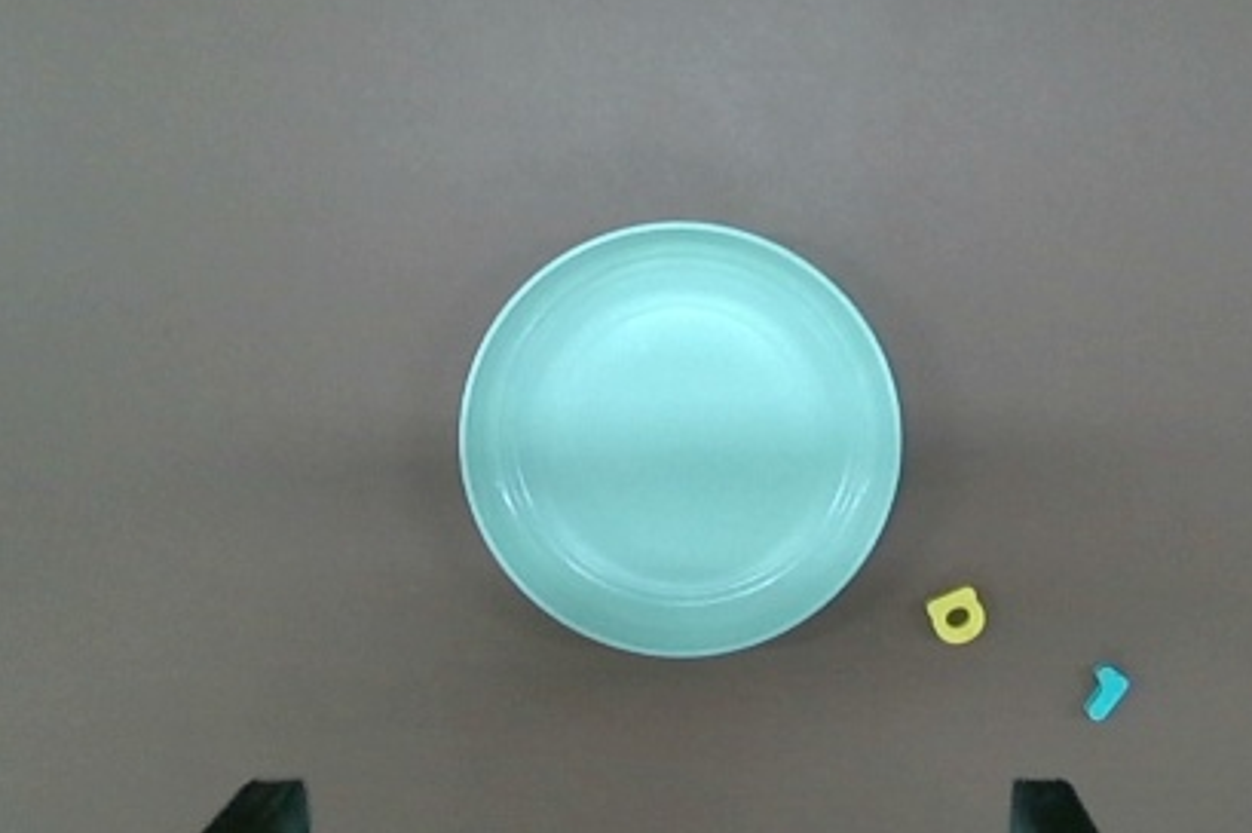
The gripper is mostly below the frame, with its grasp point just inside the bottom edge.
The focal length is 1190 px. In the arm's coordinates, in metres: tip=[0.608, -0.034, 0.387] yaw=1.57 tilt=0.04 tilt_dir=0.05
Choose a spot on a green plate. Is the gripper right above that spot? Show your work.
Green plate: pixel (678, 396)
Spot straight below the gripper: (714, 381)
Offset right in the picture ~ -0.017 m
Offset up in the picture ~ -0.007 m
Picture right, in the arm's axes = (cos(yaw), sin(yaw)) = (cos(1.57), sin(1.57)) = (0.001, 1.000)
Picture up, in the arm's axes = (-sin(yaw), cos(yaw)) = (-1.000, 0.001)
Move = offset right * picture right + offset up * picture up = -0.017 * (0.001, 1.000) + (-0.007) * (-1.000, 0.001) = (0.007, -0.017) m
New position = tip + move = (0.608, -0.034) + (0.007, -0.017) = (0.615, -0.051) m
Length of the move = sqrt(0.007**2 + (-0.017)**2) = 0.018 m
Lined up (within 0.02 m)? 0.018 < 0.02, so yes
